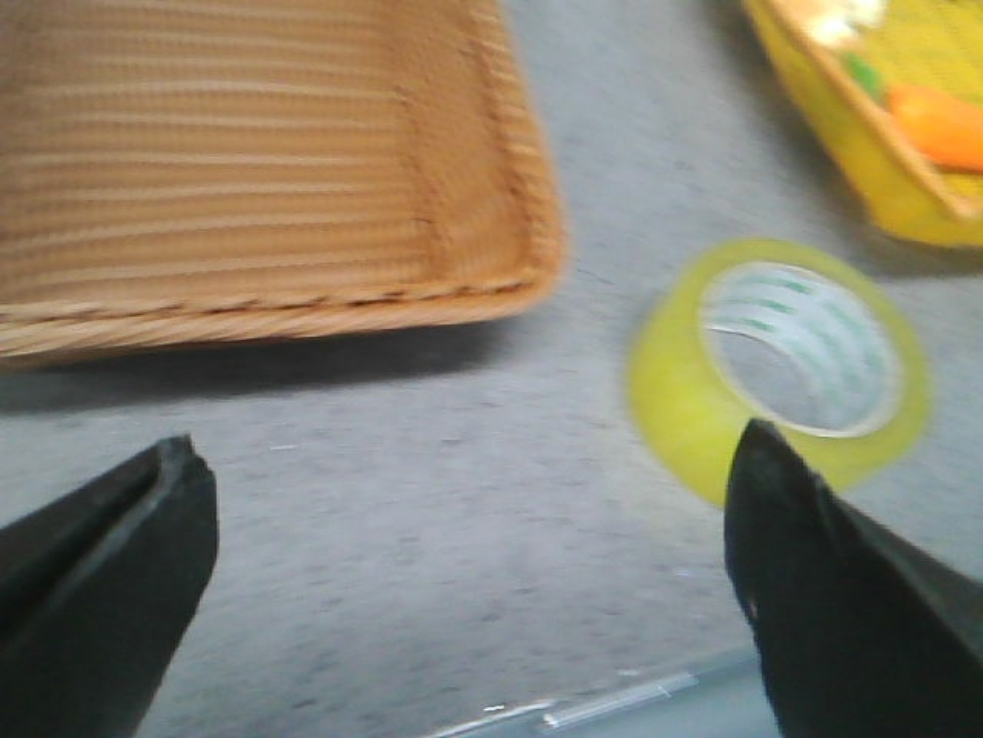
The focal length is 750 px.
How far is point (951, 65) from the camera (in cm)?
50.7
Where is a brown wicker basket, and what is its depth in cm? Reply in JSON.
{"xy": [231, 169], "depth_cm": 32.8}
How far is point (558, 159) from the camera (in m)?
0.390
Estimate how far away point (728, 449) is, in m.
0.272
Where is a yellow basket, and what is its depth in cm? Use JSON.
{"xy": [926, 45], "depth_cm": 51.4}
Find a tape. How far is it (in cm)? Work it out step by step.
Location: (784, 295)
Endpoints: (673, 470), (875, 288)
Apparent size = sqrt((875 - 673)**2 + (470 - 288)**2) = 272 px
Actual size ~ 11.4 cm
Depth = focal length * actual size / apparent size = 750 * 11.4 / 272 = 31.4 cm
